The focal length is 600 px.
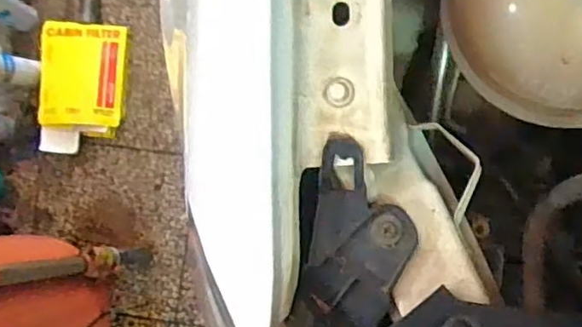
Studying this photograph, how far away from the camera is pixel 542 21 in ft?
1.175

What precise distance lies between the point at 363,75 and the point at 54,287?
1.019m

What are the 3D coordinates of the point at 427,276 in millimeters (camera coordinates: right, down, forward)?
(81, 67, 349)

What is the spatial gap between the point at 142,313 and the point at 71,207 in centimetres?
30.0

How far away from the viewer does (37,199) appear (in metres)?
1.535

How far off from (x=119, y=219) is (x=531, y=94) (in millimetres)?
1244

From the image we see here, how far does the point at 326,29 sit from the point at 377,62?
3.7 centimetres

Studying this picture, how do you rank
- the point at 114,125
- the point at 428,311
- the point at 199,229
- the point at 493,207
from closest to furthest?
the point at 428,311 < the point at 199,229 < the point at 493,207 < the point at 114,125

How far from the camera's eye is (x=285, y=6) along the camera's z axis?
349mm

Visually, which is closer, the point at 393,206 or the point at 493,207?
the point at 393,206

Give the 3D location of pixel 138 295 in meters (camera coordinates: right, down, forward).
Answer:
(-0.349, 0.308, 1.429)

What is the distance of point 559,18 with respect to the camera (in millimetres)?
353

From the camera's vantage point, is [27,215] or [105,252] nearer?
[105,252]

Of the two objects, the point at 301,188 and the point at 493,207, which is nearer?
the point at 301,188

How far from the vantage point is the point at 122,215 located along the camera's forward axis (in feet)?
4.829

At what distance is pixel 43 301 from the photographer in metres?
1.167

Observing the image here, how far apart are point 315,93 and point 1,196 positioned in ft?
4.419

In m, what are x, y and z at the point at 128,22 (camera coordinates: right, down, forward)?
(-0.397, -0.347, 1.572)

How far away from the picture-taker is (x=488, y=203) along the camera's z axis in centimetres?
55.8

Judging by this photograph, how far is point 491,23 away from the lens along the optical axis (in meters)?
0.375

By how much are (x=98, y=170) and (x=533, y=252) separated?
1.244 m

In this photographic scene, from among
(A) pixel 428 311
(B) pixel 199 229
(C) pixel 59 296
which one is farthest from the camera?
(C) pixel 59 296

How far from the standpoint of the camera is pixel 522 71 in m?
0.364
